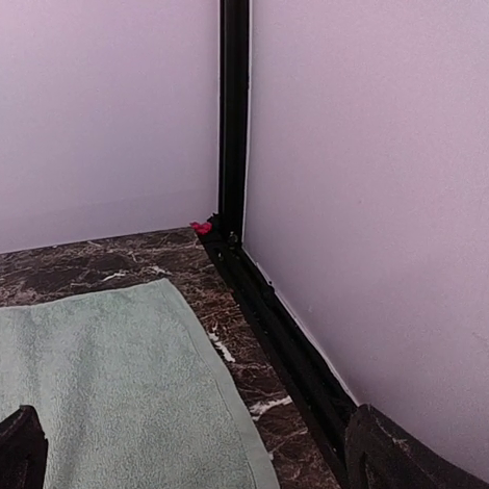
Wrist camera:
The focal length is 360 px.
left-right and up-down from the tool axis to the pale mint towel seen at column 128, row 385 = 0.050 m to the left, then 0.113 m down
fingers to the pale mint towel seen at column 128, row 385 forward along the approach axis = 0.122 m
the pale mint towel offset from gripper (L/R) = 0.050 m to the left
